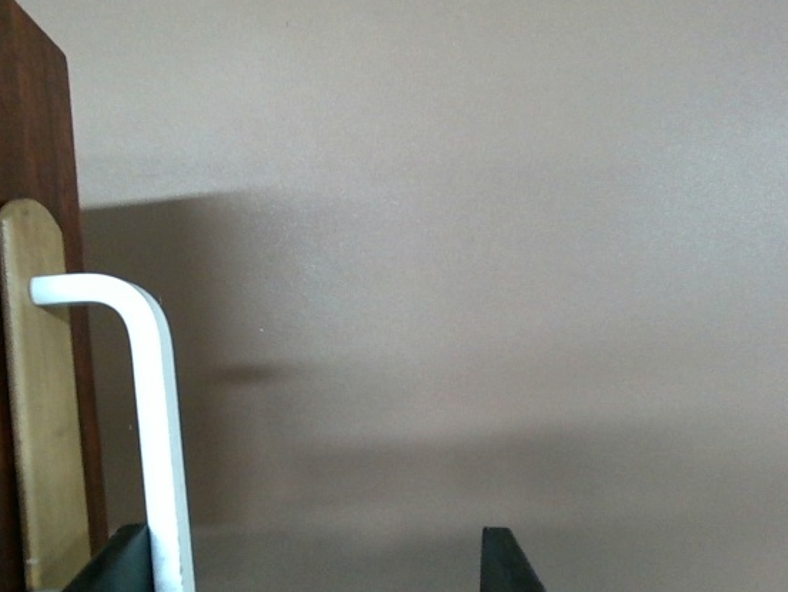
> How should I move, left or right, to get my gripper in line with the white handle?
left
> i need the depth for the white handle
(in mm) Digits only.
146
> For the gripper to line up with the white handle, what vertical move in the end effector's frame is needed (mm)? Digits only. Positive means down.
-69
